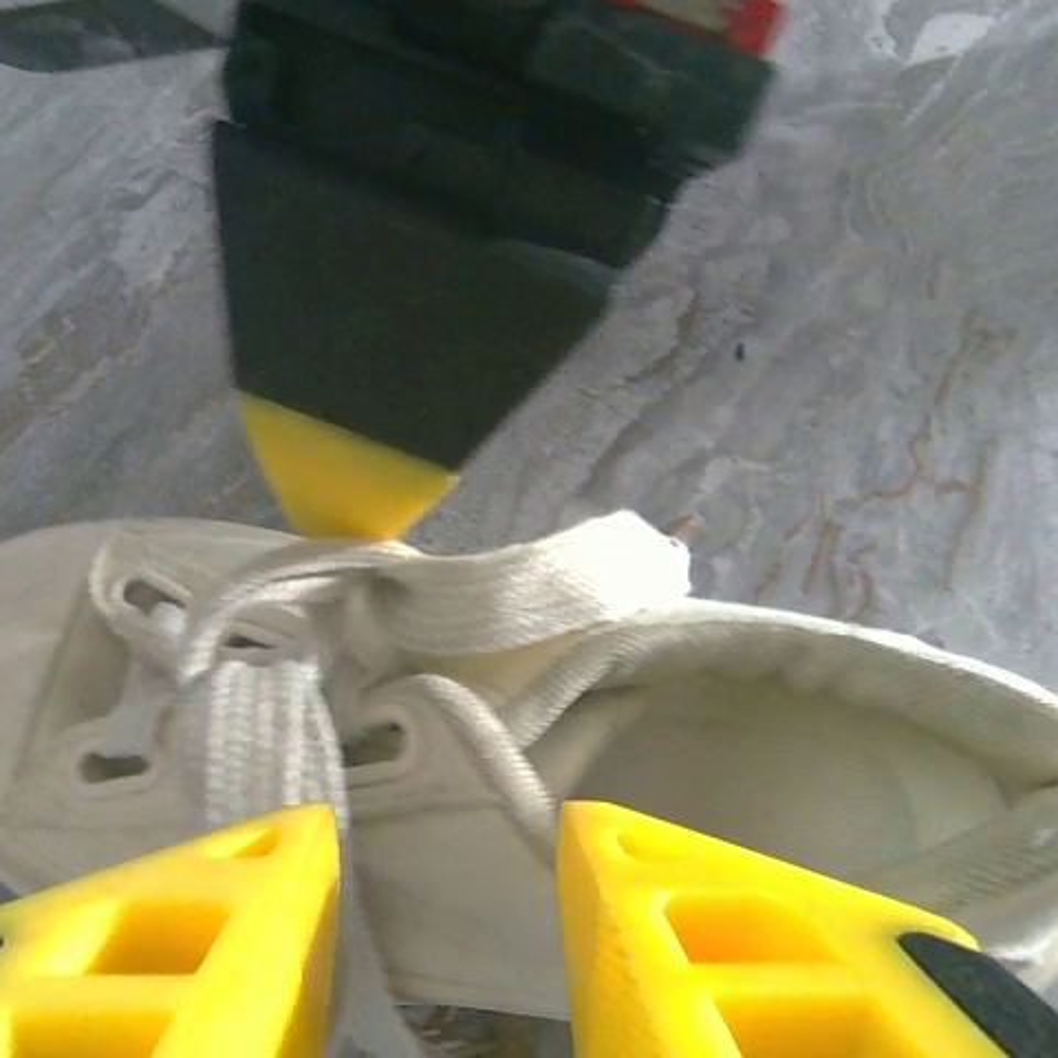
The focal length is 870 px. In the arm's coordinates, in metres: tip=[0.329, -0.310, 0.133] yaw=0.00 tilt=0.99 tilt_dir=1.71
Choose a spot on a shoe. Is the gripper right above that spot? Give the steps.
Shoe: pixel (126, 688)
Going straight down, the gripper lands at: (502, 903)
Offset right in the image ≈ -0.081 m
Offset up in the image ≈ 0.046 m
Image right, in the arm's axes = (cos(yaw), sin(yaw)) = (cos(0.00), sin(0.00)) = (1.000, 0.000)
Image up, in the arm's axes = (-sin(yaw), cos(yaw)) = (0.000, 1.000)
Move = offset right * image right + offset up * image up = -0.081 * (1.000, 0.000) + 0.046 * (0.000, 1.000) = (-0.081, 0.046) m
Goal = tip + move = (0.329, -0.310) + (-0.081, 0.046) = (0.248, -0.264) m
Distance to move = sqrt((-0.081)^2 + 0.046^2) = 0.093 m
Lined up (within 0.02 m)? 0.093 >= 0.02, so no
